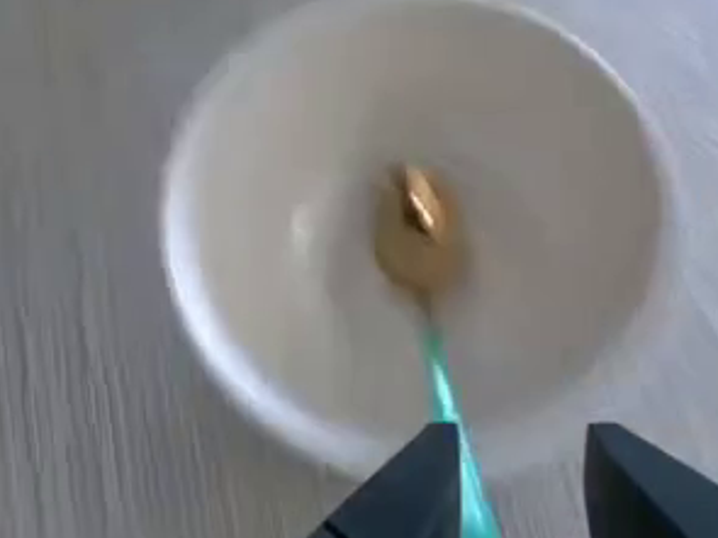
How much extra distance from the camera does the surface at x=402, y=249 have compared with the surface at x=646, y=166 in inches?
2.4
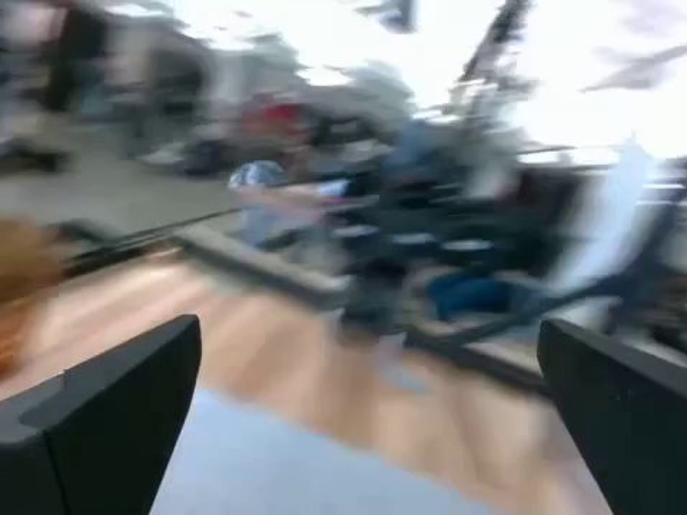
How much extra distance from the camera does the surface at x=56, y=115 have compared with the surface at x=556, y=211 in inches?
70.5
